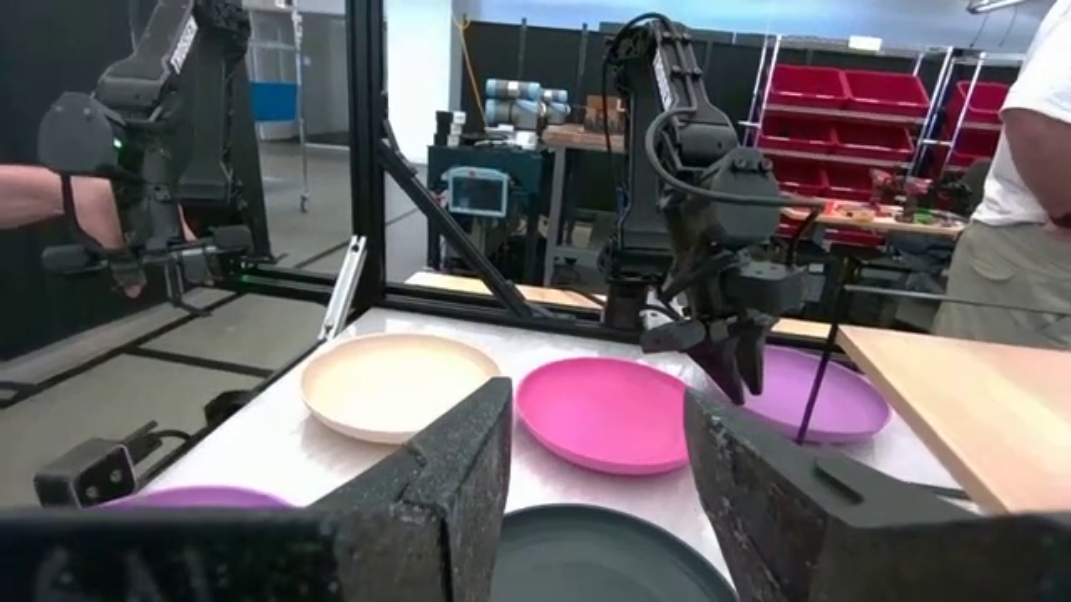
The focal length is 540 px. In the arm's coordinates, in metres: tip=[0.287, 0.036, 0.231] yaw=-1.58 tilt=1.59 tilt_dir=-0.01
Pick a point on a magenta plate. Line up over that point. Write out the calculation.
Magenta plate: at (606, 412)
Where the gripper would land: below the picture
Gap right in the picture ~ 0.073 m
Gap up in the picture ~ 0.378 m
Picture right, in the arm's axes = (cos(yaw), sin(yaw)) = (cos(-1.58), sin(-1.58)) = (-0.009, -1.000)
Picture up, in the arm's axes = (-sin(yaw), cos(yaw)) = (1.000, -0.009)
Move = gap right * picture right + gap up * picture up = 0.073 * (-0.009, -1.000) + 0.378 * (1.000, -0.009) = (0.377, -0.076) m
New position = tip + move = (0.287, 0.036) + (0.377, -0.076) = (0.664, -0.040) m
Distance to move = sqrt(0.377**2 + (-0.076)**2) = 0.385 m
Already lined up (within 0.02 m)? 0.385 >= 0.02, so no
